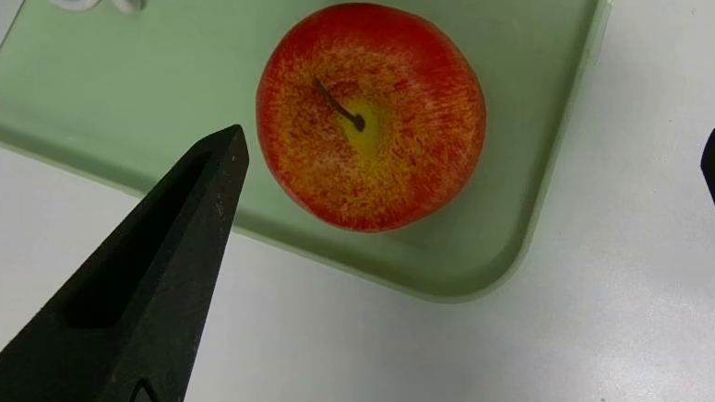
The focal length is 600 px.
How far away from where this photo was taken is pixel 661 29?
220mm

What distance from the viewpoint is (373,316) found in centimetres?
26.3

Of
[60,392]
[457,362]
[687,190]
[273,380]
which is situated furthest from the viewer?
[273,380]

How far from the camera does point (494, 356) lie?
0.248 meters

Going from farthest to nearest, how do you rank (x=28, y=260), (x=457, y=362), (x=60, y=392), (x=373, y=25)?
(x=28, y=260), (x=457, y=362), (x=373, y=25), (x=60, y=392)

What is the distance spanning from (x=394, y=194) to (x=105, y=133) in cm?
17.1

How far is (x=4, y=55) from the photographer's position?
1.019 feet

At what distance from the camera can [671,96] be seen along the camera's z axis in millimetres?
220

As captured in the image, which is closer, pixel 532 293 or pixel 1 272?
pixel 532 293

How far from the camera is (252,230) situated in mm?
275

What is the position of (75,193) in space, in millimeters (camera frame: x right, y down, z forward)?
(-135, -4, 305)

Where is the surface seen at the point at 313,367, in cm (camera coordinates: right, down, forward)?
(-1.9, 7.4, 27.3)

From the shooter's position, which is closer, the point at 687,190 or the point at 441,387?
the point at 687,190

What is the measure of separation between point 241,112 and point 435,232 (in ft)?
0.335

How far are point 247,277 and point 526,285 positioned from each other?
12.4 centimetres

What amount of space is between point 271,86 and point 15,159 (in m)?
0.187

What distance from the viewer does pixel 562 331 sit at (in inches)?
9.41

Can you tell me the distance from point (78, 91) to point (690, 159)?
27.6cm

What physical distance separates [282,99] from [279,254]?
3.95 inches

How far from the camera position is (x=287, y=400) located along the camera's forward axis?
0.912 ft

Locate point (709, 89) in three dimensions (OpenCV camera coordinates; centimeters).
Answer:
(13.6, -4.3, 21.6)

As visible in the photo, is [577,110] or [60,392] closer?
[60,392]

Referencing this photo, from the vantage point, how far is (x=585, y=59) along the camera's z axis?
225 mm
